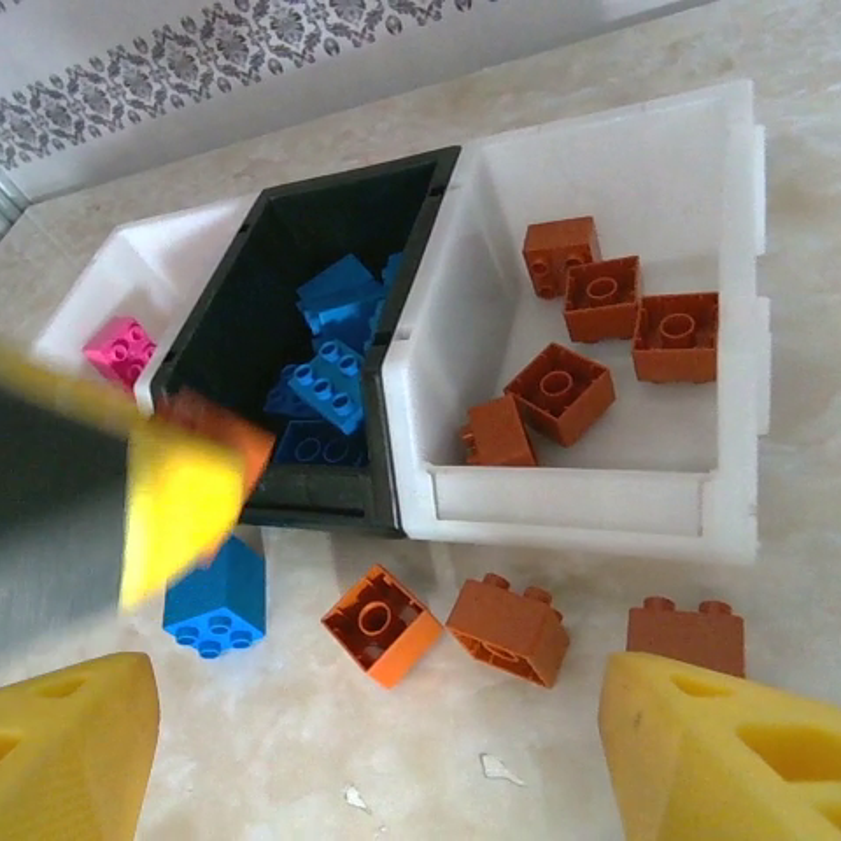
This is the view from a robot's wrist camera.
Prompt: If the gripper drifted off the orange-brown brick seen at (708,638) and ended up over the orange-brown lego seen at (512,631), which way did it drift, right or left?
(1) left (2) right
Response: 1

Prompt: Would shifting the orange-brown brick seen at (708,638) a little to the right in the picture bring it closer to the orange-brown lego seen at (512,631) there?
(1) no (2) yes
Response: 1

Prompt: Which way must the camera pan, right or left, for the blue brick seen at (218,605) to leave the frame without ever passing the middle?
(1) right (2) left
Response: 1

